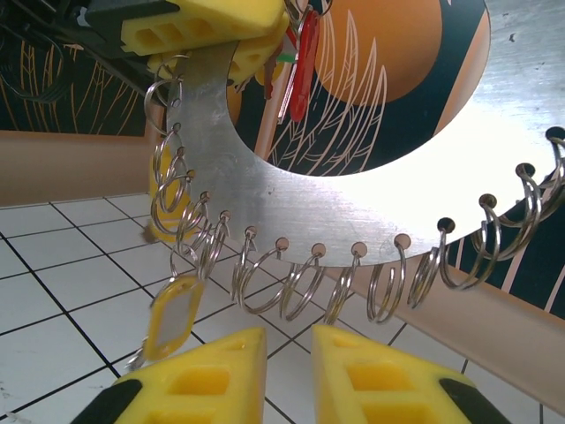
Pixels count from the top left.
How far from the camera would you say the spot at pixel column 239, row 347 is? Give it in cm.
It's roughly 7.8 cm from the lens.
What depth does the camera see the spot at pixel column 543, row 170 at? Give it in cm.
Somewhere near 8.0 cm.
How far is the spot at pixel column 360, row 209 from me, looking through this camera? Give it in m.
Depth: 0.101 m.
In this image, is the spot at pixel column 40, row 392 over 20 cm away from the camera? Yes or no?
yes
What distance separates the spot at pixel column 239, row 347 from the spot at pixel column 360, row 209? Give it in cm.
Roughly 5.1 cm.
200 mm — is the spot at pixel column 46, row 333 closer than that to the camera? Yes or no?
no
